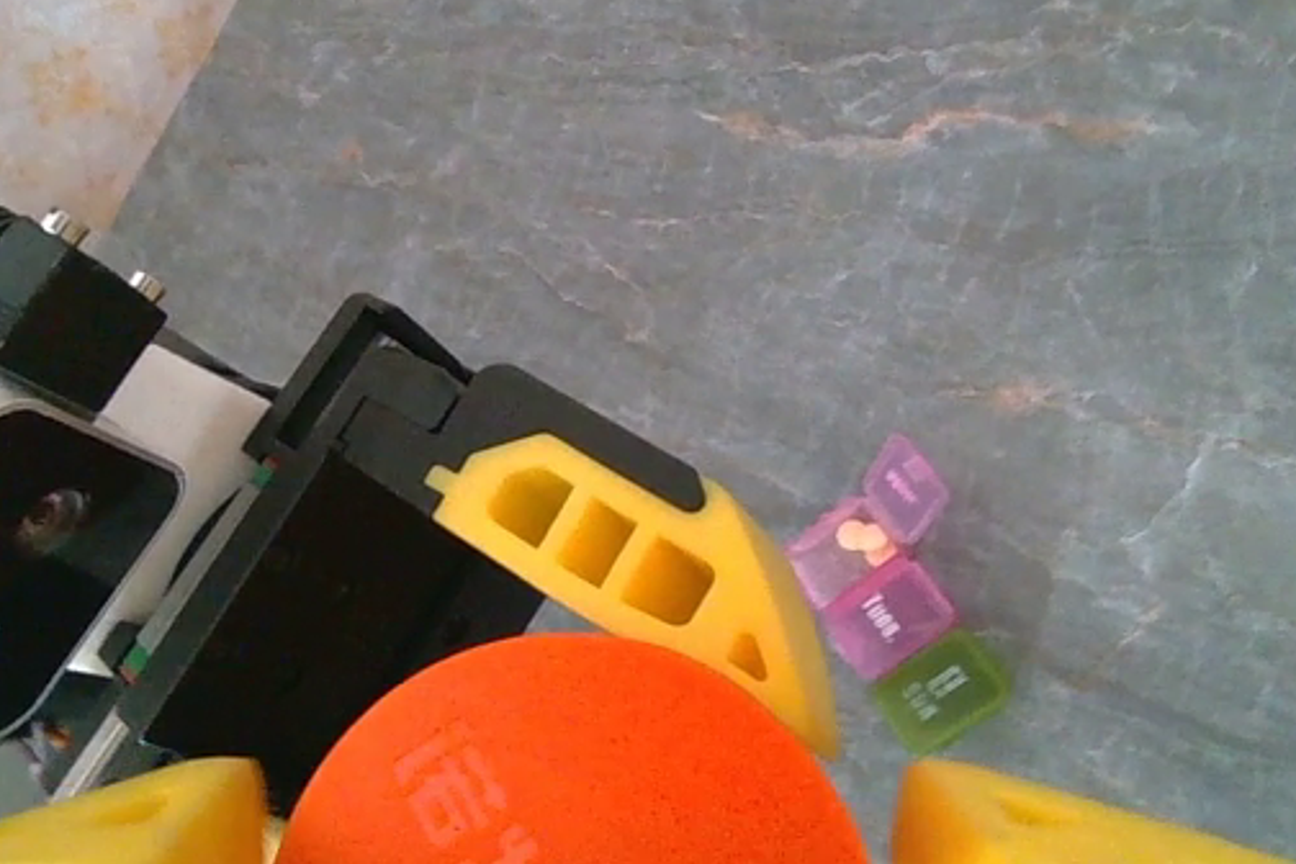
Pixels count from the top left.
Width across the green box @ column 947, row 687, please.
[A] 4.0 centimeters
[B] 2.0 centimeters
[A]
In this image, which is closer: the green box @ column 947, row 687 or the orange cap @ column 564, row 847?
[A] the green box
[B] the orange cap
[B]
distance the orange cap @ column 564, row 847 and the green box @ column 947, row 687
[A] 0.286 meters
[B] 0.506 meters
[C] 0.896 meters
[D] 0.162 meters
[A]
